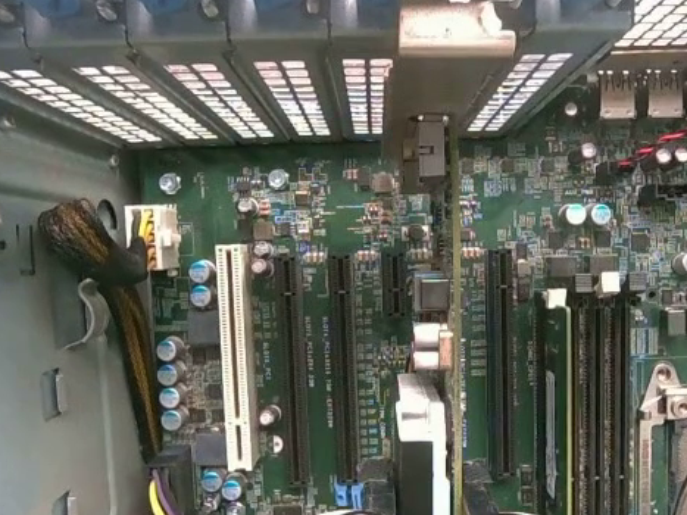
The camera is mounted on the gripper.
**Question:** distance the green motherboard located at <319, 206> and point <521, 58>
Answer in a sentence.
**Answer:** It's about 4.4 inches.

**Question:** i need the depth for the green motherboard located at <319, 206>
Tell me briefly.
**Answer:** About 9.0 inches from the camera.

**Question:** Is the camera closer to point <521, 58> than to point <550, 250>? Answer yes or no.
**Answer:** Yes.

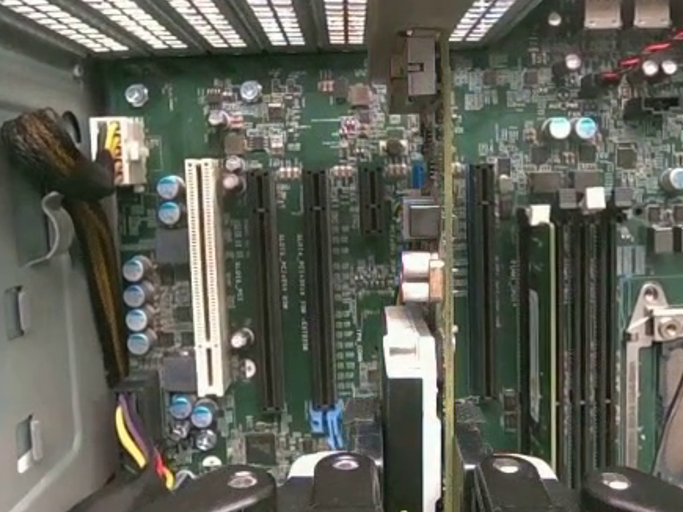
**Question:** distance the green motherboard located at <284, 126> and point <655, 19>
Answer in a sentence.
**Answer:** It's about 5.5 inches.

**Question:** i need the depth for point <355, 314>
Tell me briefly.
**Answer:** About 9.4 inches from the camera.

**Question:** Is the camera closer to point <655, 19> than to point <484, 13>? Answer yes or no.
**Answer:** No.

